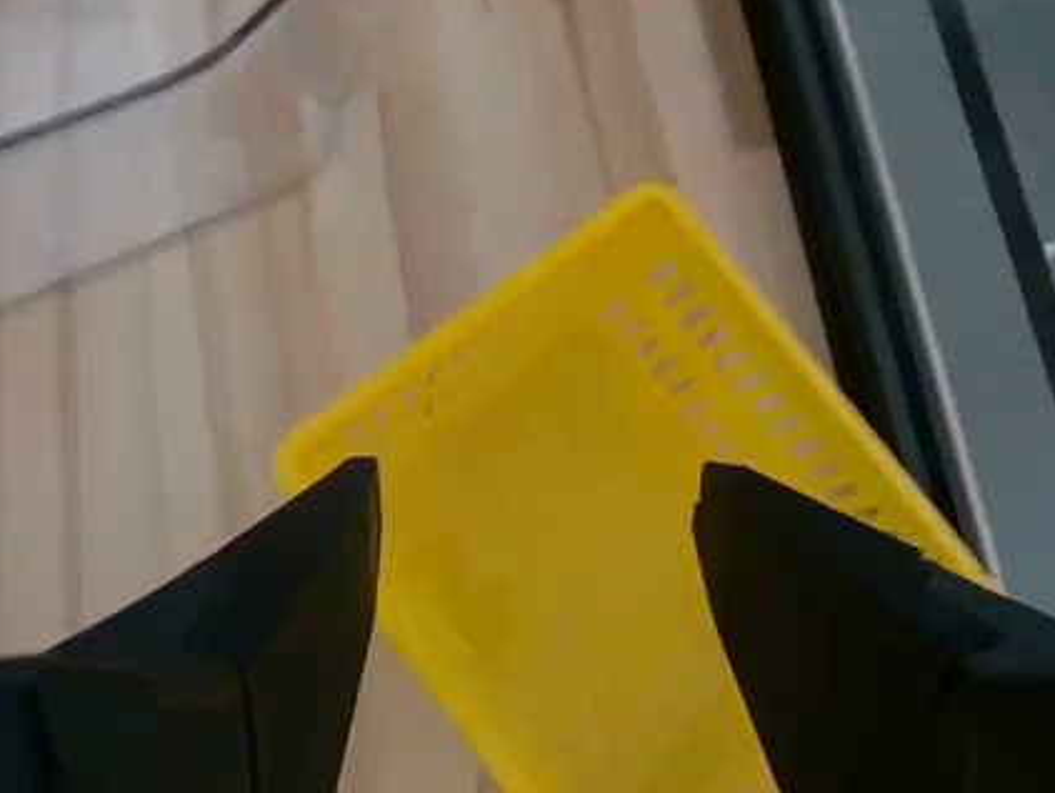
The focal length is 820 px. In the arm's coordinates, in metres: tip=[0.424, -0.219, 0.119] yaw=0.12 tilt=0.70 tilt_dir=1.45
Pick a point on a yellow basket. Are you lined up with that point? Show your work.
Yellow basket: pixel (616, 516)
Spot straight below the gripper: (425, 549)
Gap right in the image ≈ 0.054 m
Gap up in the image ≈ 0.011 m
Image right, in the arm's axes = (cos(yaw), sin(yaw)) = (cos(0.12), sin(0.12)) = (0.993, 0.120)
Image up, in the arm's axes = (-sin(yaw), cos(yaw)) = (-0.120, 0.993)
Move = gap right × image right + gap up × image up = 0.054 × (0.993, 0.120) + 0.011 × (-0.120, 0.993) = (0.052, 0.017) m
Goal = tip + move = (0.424, -0.219) + (0.052, 0.017) = (0.476, -0.202) m
Length of the move = √(0.052² + 0.017²) = 0.055 m
Lined up (within 0.02 m)? 0.055 ≥ 0.02, so no
